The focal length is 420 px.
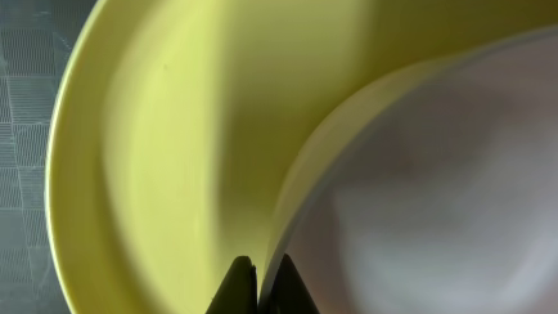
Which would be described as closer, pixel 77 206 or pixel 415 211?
pixel 77 206

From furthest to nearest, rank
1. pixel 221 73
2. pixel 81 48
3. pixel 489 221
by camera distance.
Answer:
pixel 489 221
pixel 221 73
pixel 81 48

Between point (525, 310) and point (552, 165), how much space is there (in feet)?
0.155

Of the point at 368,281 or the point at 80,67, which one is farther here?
the point at 368,281

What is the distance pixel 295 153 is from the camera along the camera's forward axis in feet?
0.391

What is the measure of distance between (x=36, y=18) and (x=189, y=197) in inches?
2.43

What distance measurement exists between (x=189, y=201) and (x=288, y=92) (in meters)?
0.042

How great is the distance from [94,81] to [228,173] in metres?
0.043

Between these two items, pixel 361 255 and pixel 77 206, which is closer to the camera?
pixel 77 206

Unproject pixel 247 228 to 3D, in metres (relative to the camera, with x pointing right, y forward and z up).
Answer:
(-0.010, 0.124, -0.021)

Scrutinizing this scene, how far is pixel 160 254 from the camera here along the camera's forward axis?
0.402ft

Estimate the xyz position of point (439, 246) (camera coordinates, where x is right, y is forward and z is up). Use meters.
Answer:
(0.048, 0.130, -0.027)

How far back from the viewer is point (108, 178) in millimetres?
109

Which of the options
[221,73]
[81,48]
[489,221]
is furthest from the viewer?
[489,221]

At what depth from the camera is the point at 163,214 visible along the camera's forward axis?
119mm

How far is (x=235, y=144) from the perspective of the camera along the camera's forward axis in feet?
0.381

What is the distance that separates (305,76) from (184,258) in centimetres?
6.4

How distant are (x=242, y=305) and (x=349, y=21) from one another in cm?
7.6

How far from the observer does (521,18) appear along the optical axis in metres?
0.118

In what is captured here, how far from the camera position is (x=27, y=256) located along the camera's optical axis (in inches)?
4.74

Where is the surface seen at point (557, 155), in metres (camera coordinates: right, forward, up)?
(0.079, 0.123, 0.001)

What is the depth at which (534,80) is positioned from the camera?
0.111m

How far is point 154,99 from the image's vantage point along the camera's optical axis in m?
0.108
